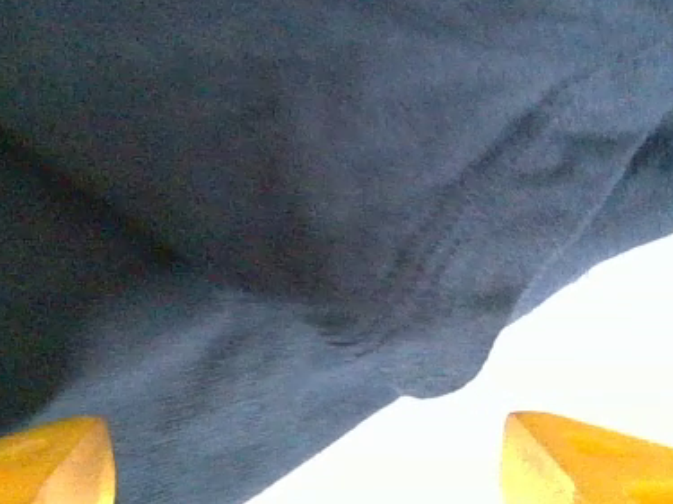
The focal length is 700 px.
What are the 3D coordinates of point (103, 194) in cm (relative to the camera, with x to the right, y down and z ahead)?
(-3.3, -0.8, 9.5)

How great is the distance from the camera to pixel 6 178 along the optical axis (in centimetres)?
8.9

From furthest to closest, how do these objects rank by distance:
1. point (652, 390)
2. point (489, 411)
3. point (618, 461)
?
1. point (652, 390)
2. point (489, 411)
3. point (618, 461)

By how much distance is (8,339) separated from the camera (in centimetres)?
9.5

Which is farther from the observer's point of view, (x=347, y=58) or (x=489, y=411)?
(x=489, y=411)

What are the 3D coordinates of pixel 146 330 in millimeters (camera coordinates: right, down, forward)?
(-28, 12, 104)

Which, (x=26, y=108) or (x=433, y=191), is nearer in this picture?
(x=26, y=108)

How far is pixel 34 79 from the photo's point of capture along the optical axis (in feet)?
0.280

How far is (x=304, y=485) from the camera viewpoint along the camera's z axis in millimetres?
140

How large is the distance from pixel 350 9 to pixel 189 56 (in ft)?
0.086

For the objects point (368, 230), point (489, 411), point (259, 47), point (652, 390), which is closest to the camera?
point (259, 47)

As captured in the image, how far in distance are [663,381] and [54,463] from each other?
0.174 metres

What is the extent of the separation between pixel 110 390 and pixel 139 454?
1.5 cm

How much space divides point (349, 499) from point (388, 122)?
7.9 centimetres

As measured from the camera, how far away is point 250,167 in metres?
0.104

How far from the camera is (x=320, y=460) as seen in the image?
0.141m

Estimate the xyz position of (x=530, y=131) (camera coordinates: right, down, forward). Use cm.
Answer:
(3.7, -2.3, 13.4)

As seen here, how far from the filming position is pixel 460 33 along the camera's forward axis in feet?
0.365

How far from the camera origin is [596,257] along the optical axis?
0.497 feet

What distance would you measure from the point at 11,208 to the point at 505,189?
87mm

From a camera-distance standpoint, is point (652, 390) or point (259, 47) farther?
point (652, 390)

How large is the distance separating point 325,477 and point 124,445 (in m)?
0.045

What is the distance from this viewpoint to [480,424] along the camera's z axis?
0.164 meters
